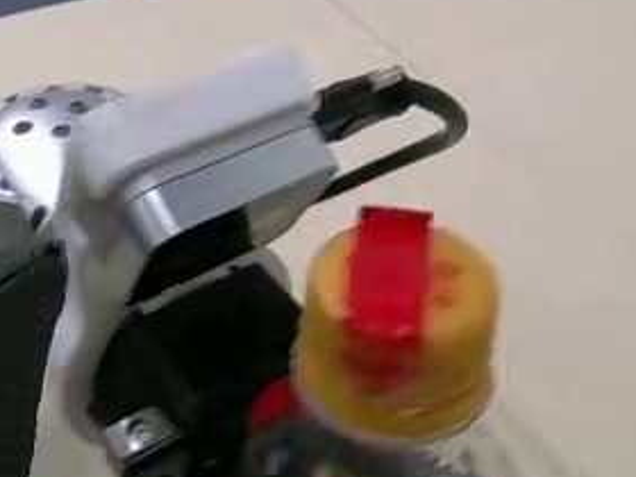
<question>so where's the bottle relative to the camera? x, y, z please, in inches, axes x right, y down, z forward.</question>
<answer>(0.5, 1.5, 5.2)</answer>
